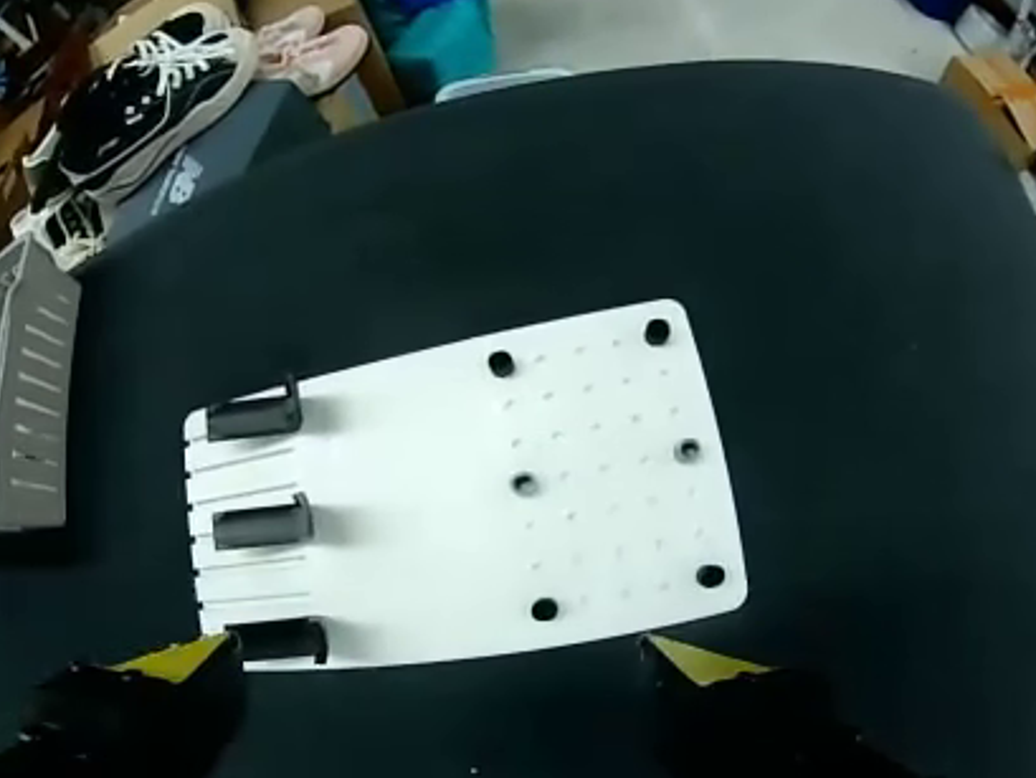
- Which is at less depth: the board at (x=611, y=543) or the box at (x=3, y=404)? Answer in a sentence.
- Comparing the board at (x=611, y=543) and the box at (x=3, y=404), the smaller distance from the camera belongs to the board.
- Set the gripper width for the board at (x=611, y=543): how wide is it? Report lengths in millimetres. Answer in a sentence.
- For the board at (x=611, y=543), the width is 158 mm.
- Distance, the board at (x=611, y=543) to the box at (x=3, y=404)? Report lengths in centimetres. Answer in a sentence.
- Between the board at (x=611, y=543) and the box at (x=3, y=404), the distance is 40.6 cm.
